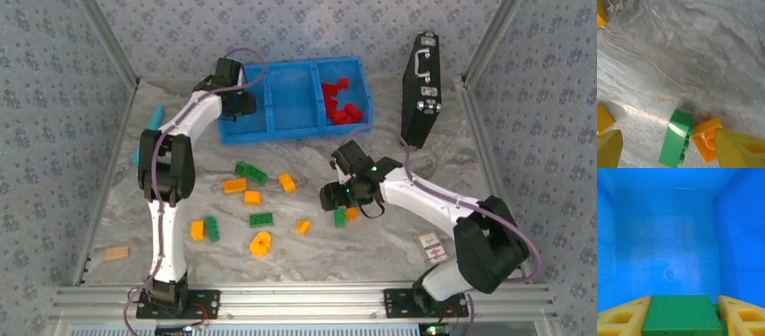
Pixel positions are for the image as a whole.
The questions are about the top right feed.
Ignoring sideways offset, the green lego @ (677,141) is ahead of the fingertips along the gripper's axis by 2.3 centimeters.
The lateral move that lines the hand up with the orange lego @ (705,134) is 3.7 centimeters to the right.
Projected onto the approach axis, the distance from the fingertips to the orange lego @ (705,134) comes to 3.1 centimeters.
